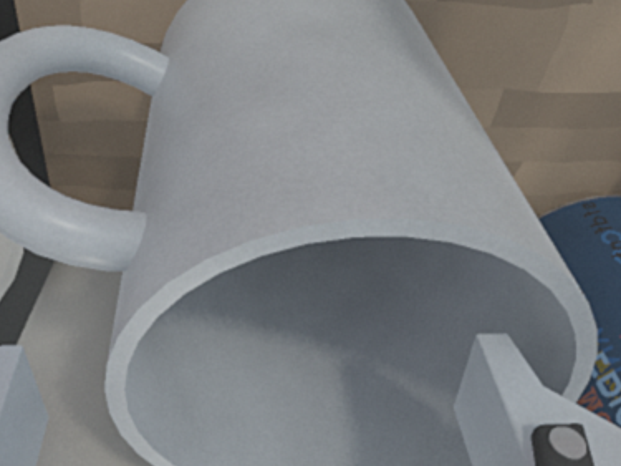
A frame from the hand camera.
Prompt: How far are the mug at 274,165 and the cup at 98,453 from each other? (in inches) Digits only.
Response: 3.3

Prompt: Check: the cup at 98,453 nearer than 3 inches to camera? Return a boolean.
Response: False

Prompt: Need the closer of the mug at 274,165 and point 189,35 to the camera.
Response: mug at 274,165

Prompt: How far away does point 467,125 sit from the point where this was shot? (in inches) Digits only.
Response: 4.2

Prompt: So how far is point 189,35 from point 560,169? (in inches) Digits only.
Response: 5.2

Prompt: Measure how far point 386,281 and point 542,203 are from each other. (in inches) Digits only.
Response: 3.4

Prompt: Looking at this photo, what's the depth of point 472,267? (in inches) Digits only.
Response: 5.5

